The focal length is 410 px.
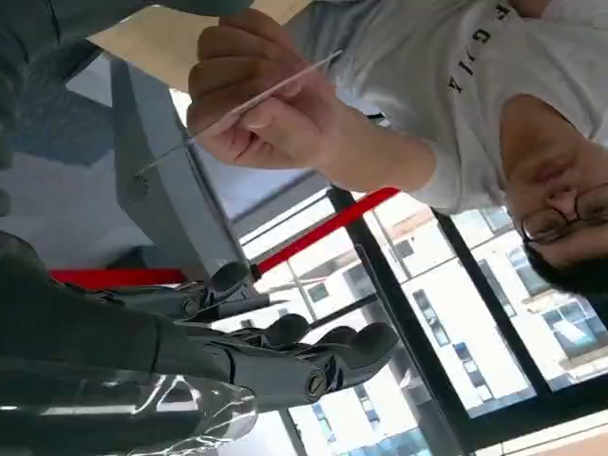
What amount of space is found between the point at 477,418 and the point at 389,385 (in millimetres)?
693

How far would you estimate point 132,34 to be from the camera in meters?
0.490

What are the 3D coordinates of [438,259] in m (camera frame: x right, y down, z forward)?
(1.106, 0.264, 3.441)

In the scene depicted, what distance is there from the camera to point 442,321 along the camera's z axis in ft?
11.065

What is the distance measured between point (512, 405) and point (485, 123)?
3.073m

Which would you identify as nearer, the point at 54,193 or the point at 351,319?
the point at 54,193

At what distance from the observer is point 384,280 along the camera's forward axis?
349.8 cm

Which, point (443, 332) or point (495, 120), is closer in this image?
point (495, 120)

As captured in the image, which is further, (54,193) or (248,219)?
(248,219)

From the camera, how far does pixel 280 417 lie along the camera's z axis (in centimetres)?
375.2

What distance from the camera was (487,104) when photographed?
71.3 centimetres

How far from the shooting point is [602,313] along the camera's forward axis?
2.927 meters

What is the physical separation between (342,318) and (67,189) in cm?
250.7

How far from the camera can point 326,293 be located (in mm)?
3823

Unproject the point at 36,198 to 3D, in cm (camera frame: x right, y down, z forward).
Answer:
(-134.4, -15.1, 199.9)

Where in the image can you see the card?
[240, 108]

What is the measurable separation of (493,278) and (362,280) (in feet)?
3.470

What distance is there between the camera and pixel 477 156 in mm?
735
